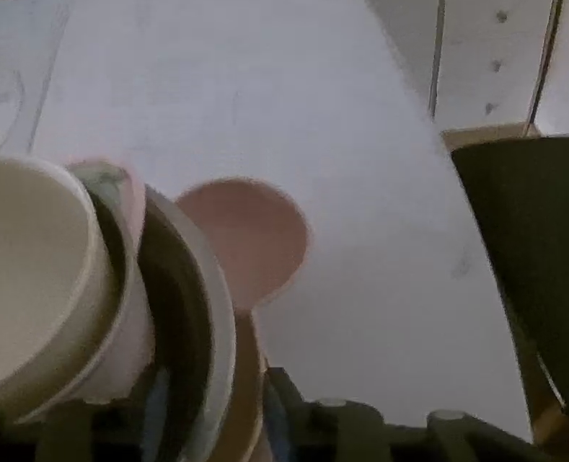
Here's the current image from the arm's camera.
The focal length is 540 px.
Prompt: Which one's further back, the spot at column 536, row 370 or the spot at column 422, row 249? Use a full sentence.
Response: Comparing the spot at column 422, row 249 and the spot at column 536, row 370, the more distant object is the spot at column 536, row 370.

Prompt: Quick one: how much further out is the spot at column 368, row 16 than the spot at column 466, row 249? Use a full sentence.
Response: The camera's distance to the spot at column 368, row 16 is greater than its distance to the spot at column 466, row 249 by 17 centimeters.

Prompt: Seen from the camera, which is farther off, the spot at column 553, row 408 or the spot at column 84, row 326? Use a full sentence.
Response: For the spot at column 553, row 408 versus the spot at column 84, row 326, the deeper object is the spot at column 553, row 408.

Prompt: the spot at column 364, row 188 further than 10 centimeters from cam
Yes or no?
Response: yes

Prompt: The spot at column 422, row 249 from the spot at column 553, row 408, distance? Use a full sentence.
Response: The real-world distance between the spot at column 422, row 249 and the spot at column 553, row 408 is approximately 43 centimeters.

